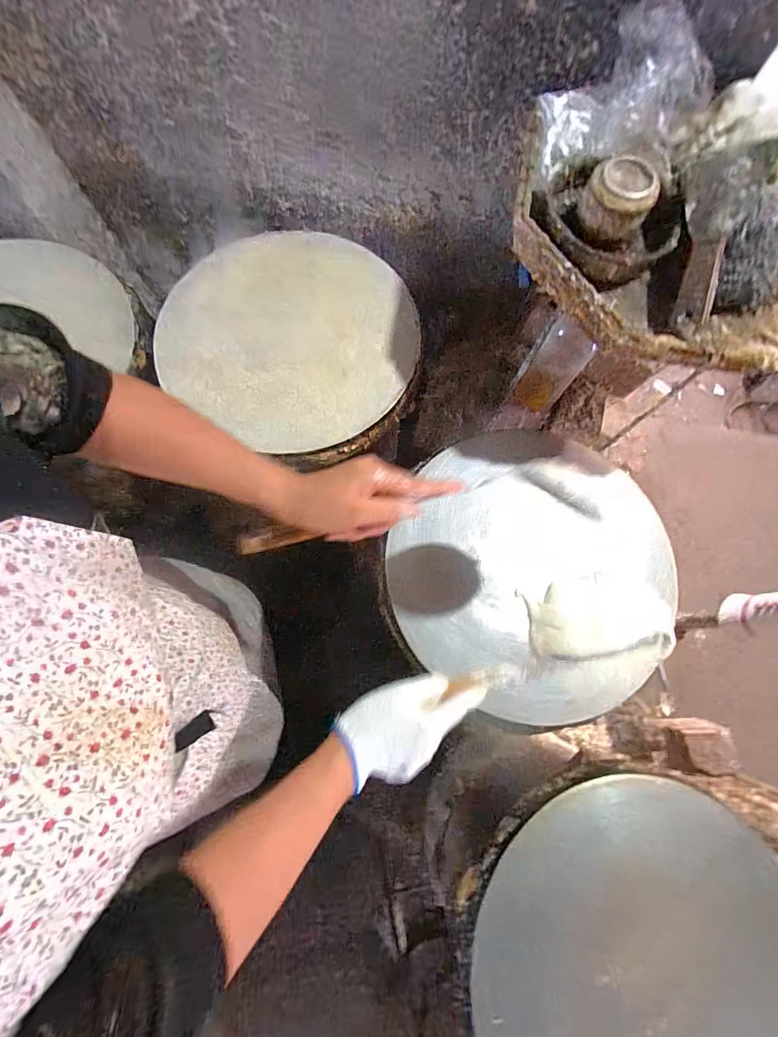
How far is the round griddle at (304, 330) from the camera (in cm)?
59.0
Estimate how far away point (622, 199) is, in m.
0.371
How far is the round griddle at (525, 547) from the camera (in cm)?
51.7
